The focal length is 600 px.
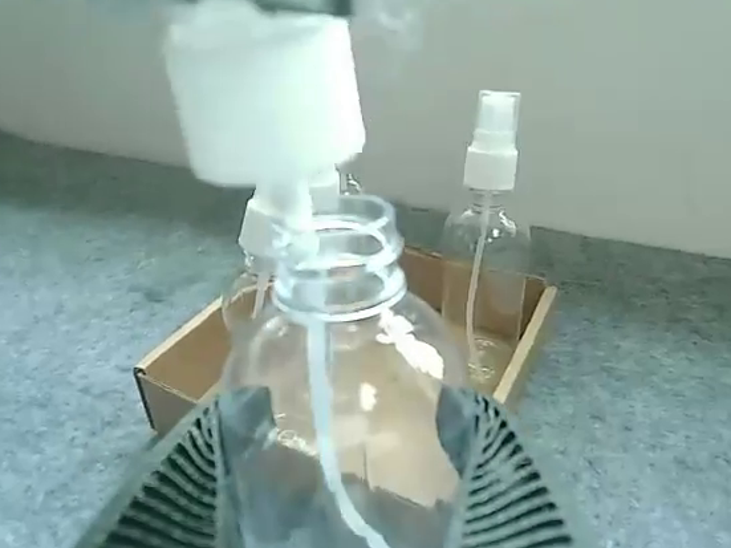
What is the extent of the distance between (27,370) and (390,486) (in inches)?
11.85

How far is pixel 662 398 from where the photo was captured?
30.1 centimetres

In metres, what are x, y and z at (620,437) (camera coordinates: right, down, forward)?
(0.121, 0.077, 0.281)

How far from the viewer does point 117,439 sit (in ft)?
0.948

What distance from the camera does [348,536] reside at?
101mm

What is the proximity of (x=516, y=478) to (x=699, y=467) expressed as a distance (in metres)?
0.220

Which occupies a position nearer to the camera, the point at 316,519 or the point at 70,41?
the point at 316,519

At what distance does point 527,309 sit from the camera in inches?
12.87

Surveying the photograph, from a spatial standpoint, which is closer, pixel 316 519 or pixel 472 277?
pixel 316 519

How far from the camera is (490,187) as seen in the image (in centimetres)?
25.9

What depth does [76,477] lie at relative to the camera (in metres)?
0.272

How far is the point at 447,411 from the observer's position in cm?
10.3

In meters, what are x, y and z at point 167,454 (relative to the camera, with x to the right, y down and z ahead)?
(-0.032, 0.029, 0.096)

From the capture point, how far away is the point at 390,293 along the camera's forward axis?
0.098 meters

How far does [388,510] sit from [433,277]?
0.843 ft

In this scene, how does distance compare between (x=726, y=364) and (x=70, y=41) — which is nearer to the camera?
(x=726, y=364)

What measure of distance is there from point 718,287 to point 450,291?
20.1 cm
